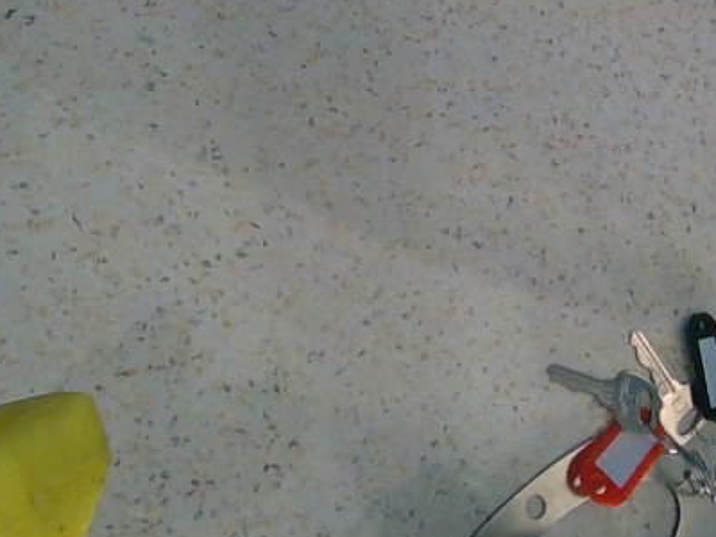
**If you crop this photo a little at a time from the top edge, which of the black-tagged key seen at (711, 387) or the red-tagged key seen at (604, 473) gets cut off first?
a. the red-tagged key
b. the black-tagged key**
b

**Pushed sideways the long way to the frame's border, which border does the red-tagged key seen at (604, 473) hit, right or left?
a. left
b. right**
a

